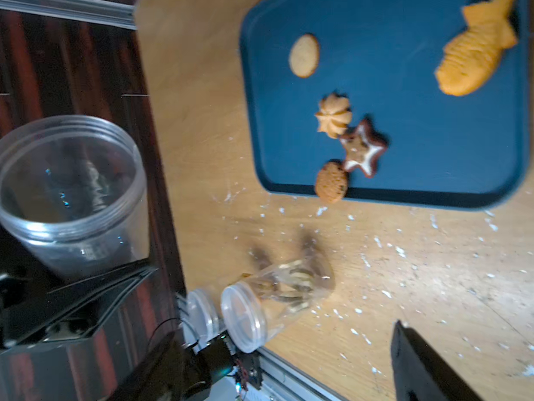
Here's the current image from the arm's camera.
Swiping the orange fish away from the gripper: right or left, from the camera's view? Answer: right
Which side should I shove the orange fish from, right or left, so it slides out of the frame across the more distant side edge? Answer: right
